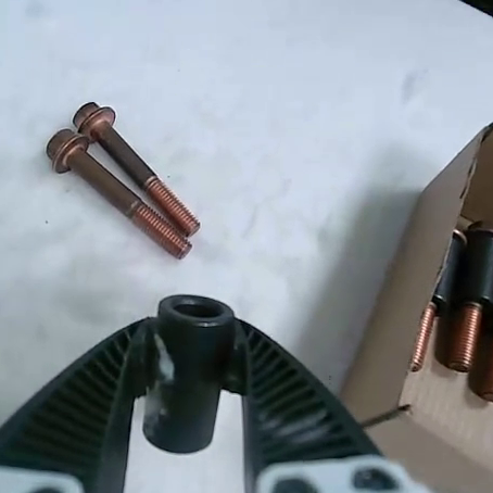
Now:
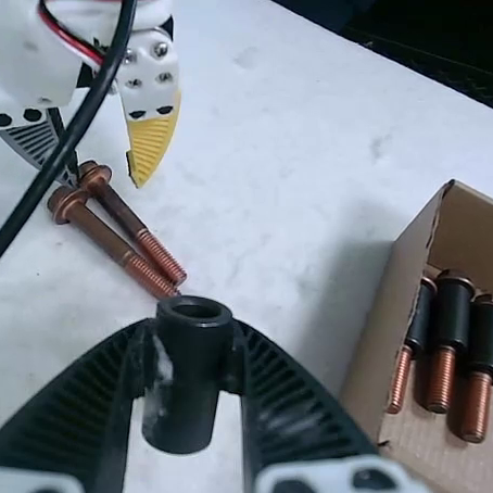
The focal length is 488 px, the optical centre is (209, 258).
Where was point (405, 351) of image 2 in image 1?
[429, 307]
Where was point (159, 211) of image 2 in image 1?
[171, 155]
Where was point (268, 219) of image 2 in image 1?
[288, 165]
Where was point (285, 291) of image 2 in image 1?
[303, 243]
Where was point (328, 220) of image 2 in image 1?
[353, 167]
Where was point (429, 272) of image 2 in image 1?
[460, 223]
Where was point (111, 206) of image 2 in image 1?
[116, 153]
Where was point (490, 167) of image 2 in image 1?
out of view
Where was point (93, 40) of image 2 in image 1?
out of view
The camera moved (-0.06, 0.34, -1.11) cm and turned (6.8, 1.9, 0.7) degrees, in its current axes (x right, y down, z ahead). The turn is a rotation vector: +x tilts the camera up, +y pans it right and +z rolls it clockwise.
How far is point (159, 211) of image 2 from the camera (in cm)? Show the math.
Same point in image 1: (171, 155)
Lens distortion: small
Without the rotation = (171, 155) rotated by (-6.8, -1.9, -0.7) degrees = (155, 215)
Disparity in x = 155 - 159 = -4 px, too small to triangulate
Estimated depth ≈ 24.9 cm
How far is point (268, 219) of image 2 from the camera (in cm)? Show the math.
Same point in image 1: (288, 165)
Lens distortion: small
Without the rotation = (288, 165) rotated by (-6.8, -1.9, -0.7) degrees = (270, 223)
Disparity in y = 223 - 219 = 4 px, too small to triangulate
Estimated depth ≈ 26.4 cm
